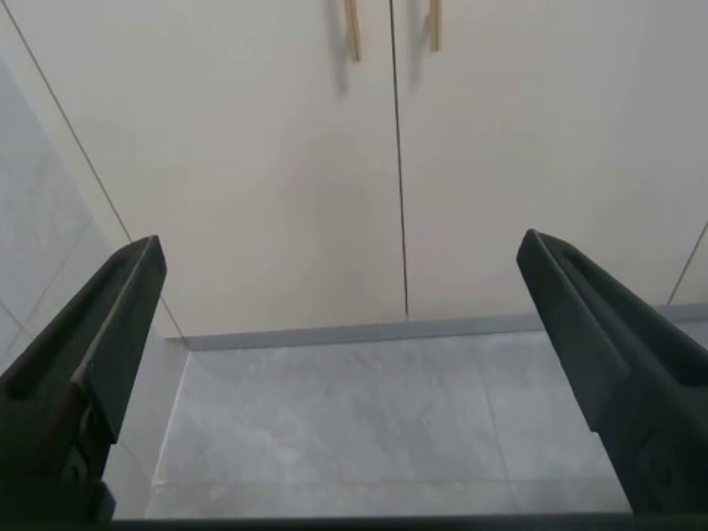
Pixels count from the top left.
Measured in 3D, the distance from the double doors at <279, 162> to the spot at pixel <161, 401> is 49.0 cm.
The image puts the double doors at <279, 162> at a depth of 60.6 cm.
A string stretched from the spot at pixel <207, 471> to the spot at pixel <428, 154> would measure 61.3 cm.
